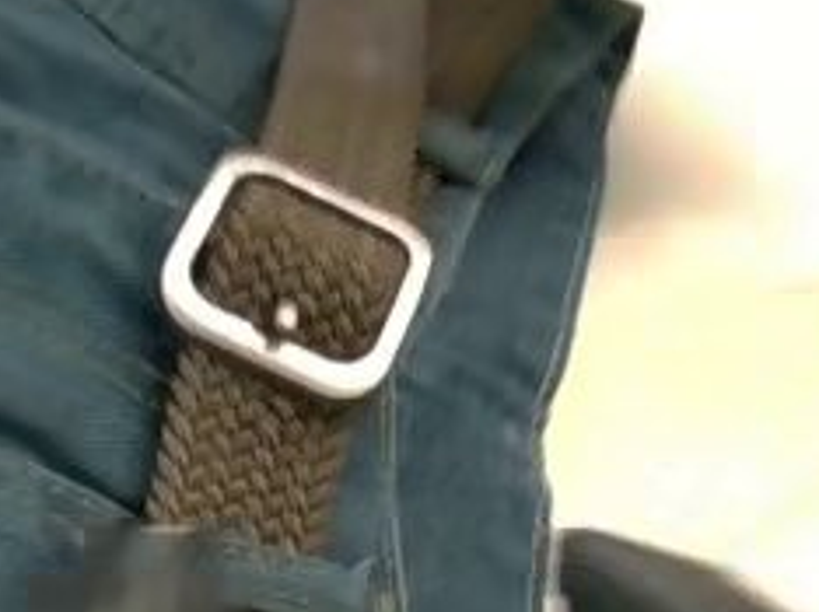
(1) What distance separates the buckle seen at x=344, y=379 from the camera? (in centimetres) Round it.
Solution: roughly 21 centimetres
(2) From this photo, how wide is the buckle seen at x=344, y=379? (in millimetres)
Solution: roughly 40 millimetres
